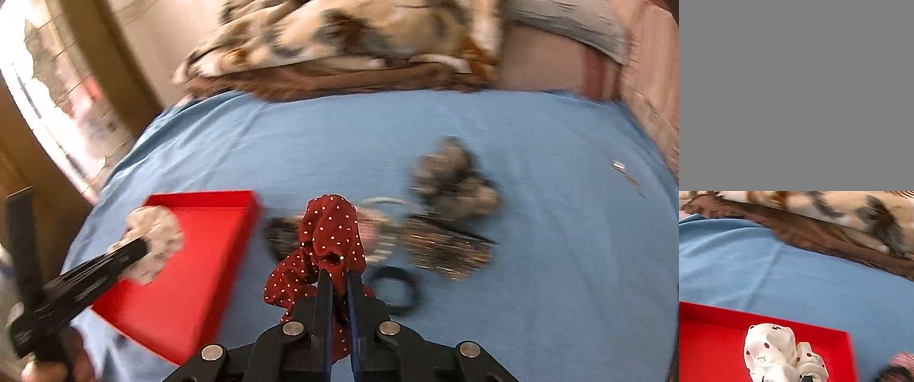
Operator: The white scrunchie at column 786, row 372 or the red tray at column 699, row 366: which one is farther away from the camera?
Robot: red tray
Operator: Give me the depth of point column 686, row 219. Use cm.
Robot: 50.3
Operator: Compute the depth of point column 828, row 320 in camera coordinates. Use cm.
Robot: 31.5
Operator: Work out which of point column 778, row 339 and point column 820, row 295 is closer to the camera.
Robot: point column 778, row 339
Operator: closest to cam between point column 817, row 201 and point column 788, row 361?
Robot: point column 788, row 361
Operator: depth from camera for point column 709, row 225
Use cm.
Robot: 48.3
Operator: Any idea how far the red tray at column 699, row 366 is from the white scrunchie at column 786, row 372, in cm?
Robot: 14.8
